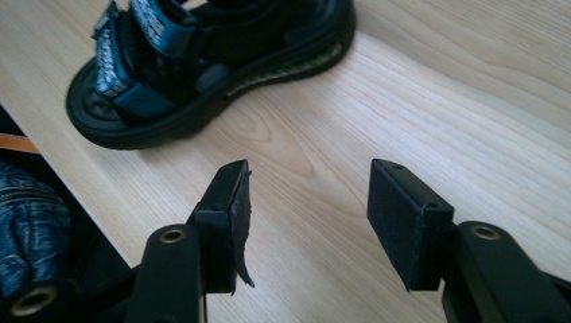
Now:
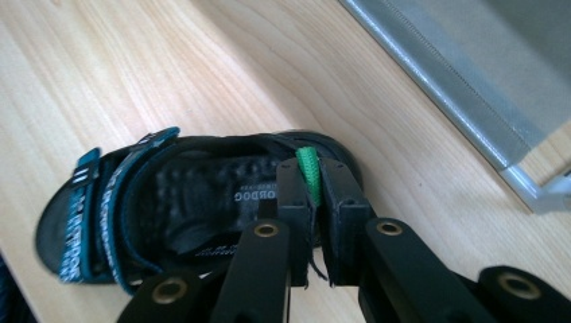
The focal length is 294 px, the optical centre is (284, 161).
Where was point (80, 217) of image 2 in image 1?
[104, 44]
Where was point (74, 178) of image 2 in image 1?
[96, 28]
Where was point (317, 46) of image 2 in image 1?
out of view
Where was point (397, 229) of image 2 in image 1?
on the gripper
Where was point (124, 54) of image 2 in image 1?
out of view
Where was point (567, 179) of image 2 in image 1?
out of view
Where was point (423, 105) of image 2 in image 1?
out of view
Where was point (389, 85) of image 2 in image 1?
out of view
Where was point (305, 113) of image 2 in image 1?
out of view
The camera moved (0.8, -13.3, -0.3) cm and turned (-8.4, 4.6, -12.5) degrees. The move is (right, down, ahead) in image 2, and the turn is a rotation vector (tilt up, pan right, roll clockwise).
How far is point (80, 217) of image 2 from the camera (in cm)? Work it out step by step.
Match in image 1: (104, 44)
Lens distortion: small
With the camera's turn undone = (104, 44) rotated by (8.4, -4.6, 12.5) degrees = (92, -63)
Shift in y = -63 - 217 = -280 px
Pixels from centre = -63 - 161 = -224 px
Depth = (focal length × move down - pixels from centre × move ahead) / shift = (294 × (-13.3) - (-224) × (-0.3)) / (-280) = (-3910.2 - 67.2) / (-280) = -3977.4 / (-280) = 14.2 cm
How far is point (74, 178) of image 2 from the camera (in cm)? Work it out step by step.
Match in image 1: (96, 28)
Lens distortion: small
With the camera's turn undone = (96, 28) rotated by (8.4, -4.6, 12.5) degrees = (85, -86)
Shift in y = -86 - 178 = -264 px
Pixels from centre = -86 - 161 = -247 px
Depth = (focal length × move down - pixels from centre × move ahead) / shift = (294 × (-13.3) - (-247) × (-0.3)) / (-264) = (-3910.2 - 74.1) / (-264) = -3984.3 / (-264) = 15.1 cm
